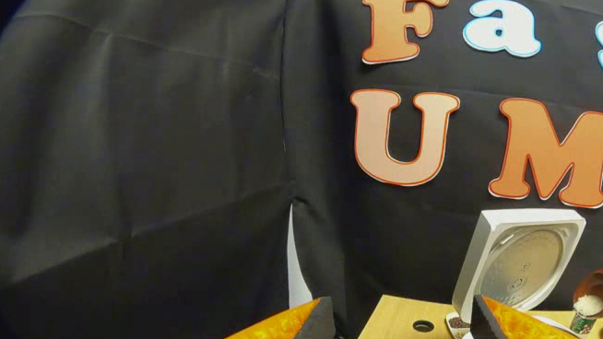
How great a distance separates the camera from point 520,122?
0.601 m

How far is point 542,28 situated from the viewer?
21.23 inches

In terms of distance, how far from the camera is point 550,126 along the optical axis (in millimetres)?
555

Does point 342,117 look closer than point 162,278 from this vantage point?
No

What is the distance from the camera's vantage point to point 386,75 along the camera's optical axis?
801 mm

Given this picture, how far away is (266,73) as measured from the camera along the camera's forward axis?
0.894 m

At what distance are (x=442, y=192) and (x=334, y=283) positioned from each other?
564mm

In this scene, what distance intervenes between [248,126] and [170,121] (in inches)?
10.76

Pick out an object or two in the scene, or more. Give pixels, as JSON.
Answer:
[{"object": "small dish", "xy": [457, 325]}]

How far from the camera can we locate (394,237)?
2.802 feet

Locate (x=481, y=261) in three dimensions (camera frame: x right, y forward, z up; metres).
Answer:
(0.243, 0.335, -0.149)

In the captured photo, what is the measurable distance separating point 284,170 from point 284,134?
5.46 inches

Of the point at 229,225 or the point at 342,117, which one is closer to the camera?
the point at 229,225

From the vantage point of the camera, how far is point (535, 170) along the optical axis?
59.0cm

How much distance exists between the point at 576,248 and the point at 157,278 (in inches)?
42.68

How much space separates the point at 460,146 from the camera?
70.1 cm

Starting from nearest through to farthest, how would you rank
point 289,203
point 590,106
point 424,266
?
1. point 590,106
2. point 424,266
3. point 289,203

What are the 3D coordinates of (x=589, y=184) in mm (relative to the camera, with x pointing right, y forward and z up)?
(750, 502, -38)
